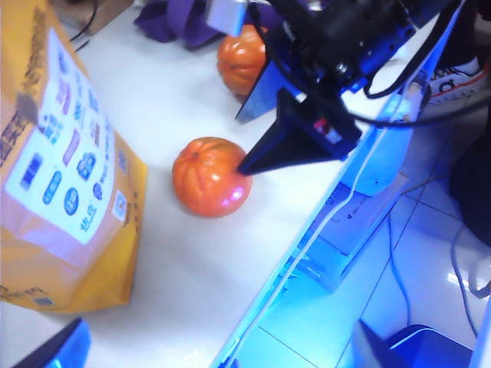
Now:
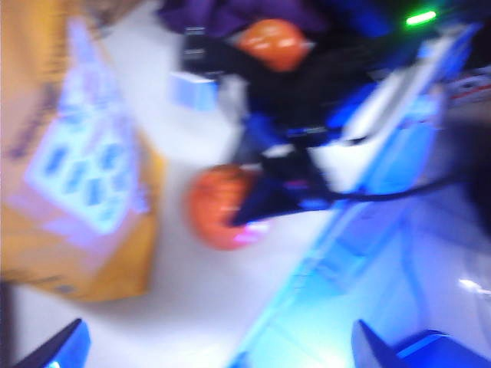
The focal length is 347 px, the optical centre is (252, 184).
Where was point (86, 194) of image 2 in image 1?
[63, 203]
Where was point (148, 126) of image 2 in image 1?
[128, 135]
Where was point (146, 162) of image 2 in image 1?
[126, 170]
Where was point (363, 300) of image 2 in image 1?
[351, 299]
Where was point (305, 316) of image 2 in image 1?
[295, 317]
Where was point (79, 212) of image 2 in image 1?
[57, 222]
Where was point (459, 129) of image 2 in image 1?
[437, 127]
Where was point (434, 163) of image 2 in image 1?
[414, 161]
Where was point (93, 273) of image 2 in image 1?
[75, 282]
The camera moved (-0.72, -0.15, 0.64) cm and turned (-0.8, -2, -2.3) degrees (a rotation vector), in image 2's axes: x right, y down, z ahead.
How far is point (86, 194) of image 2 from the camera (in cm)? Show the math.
Match in image 1: (63, 203)
Lens distortion: small
Corrected for the turn = (63, 203) rotated by (0.8, 2, 2.3) degrees = (78, 191)
Shift in x = 78 - 86 = -8 px, too small to triangulate
Estimated depth: about 20.5 cm
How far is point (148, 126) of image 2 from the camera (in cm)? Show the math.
Match in image 1: (128, 135)
Lens distortion: small
Corrected for the turn = (128, 135) rotated by (0.8, 2, 2.3) degrees = (143, 126)
Shift in x = 143 - 148 = -5 px, too small to triangulate
Estimated depth: about 42.6 cm
